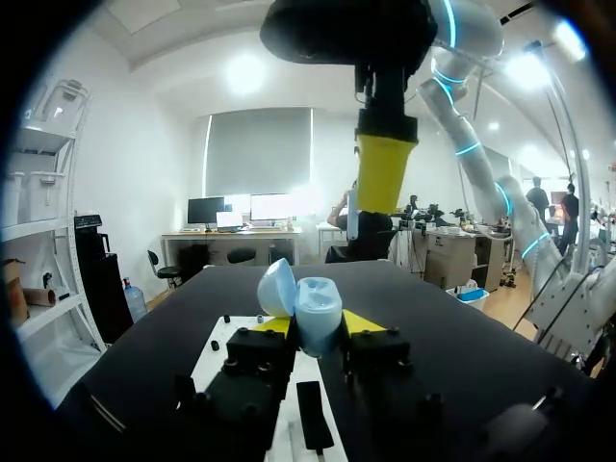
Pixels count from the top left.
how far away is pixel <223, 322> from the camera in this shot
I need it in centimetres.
29.8
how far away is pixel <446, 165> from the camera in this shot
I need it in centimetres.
265.8
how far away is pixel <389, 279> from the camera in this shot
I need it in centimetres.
53.0
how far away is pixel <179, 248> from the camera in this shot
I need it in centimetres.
218.5
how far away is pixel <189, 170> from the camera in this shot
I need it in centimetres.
241.2
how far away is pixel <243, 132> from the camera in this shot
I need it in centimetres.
247.0
